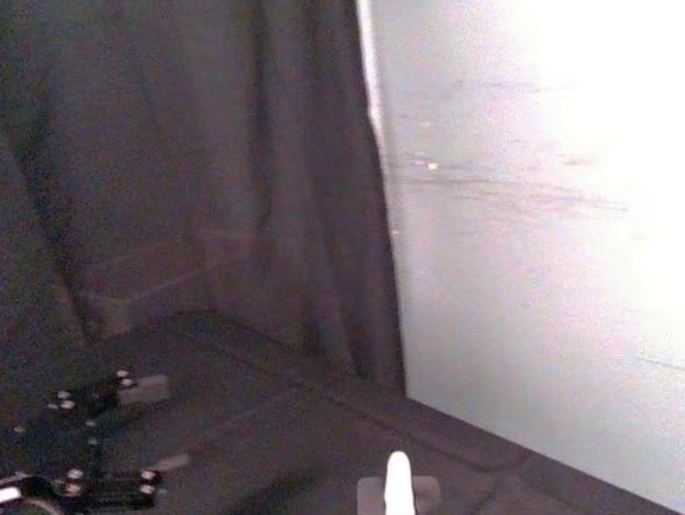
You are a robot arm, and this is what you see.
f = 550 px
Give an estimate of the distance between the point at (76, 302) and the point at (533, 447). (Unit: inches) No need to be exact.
I'd say 29 inches.

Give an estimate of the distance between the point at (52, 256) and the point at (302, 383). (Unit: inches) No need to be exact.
I'd say 16 inches.

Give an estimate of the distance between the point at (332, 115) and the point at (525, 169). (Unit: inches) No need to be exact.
I'd say 12 inches.

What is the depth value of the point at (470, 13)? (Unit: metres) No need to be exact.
0.72 metres from the camera.

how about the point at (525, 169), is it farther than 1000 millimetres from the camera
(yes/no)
no

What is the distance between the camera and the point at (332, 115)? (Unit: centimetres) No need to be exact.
Looks like 85 centimetres.

